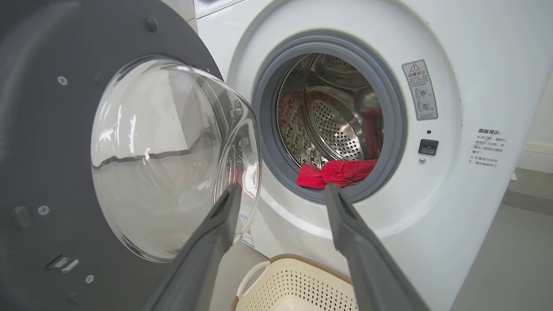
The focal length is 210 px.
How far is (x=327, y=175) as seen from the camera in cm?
49.4

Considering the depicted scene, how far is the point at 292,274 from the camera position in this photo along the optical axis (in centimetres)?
53.6

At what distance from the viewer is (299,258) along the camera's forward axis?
0.521 m

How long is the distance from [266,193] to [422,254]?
1.162ft

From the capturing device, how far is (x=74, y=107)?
0.556 ft

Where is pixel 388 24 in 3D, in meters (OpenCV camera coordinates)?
(0.152, -0.174, 0.277)

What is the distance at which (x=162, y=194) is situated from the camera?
237mm

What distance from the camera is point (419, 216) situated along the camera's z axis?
32.6 centimetres

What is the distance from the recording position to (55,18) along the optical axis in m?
0.155

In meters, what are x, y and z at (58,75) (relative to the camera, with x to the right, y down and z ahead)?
(-0.170, -0.062, 0.157)

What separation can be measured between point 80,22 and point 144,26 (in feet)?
0.268

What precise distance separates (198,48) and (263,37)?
126 mm

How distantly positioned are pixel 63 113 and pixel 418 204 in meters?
0.448

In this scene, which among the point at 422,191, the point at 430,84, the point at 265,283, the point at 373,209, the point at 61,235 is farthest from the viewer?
the point at 265,283

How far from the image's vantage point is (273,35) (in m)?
0.391

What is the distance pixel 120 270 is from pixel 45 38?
21.1cm

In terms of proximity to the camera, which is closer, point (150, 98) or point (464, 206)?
point (150, 98)

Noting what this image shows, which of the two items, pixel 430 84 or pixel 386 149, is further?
pixel 386 149

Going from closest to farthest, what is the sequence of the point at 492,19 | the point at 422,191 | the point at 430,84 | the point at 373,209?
the point at 492,19
the point at 430,84
the point at 422,191
the point at 373,209

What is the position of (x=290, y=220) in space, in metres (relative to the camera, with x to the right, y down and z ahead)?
(0.038, 0.165, 0.525)

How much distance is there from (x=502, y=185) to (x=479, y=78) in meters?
0.135

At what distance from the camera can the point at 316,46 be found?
349 mm

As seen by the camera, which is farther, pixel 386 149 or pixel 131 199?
pixel 386 149
